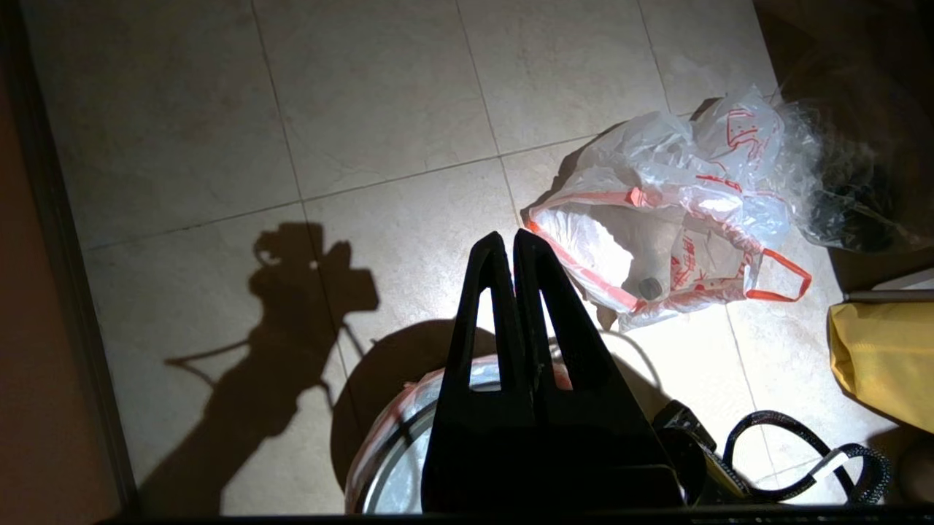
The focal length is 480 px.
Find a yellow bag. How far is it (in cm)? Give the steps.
Location: (879, 362)
Edges: (880, 292), (880, 413)
Apparent size = 413 - 292 = 121 px
Physical size ~ 17.2 cm
Depth = focal length * physical size / apparent size = 480 * 17.2 / 121 = 68.2 cm
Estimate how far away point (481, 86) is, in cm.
71.8
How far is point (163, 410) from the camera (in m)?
0.657
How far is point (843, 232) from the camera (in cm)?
69.4
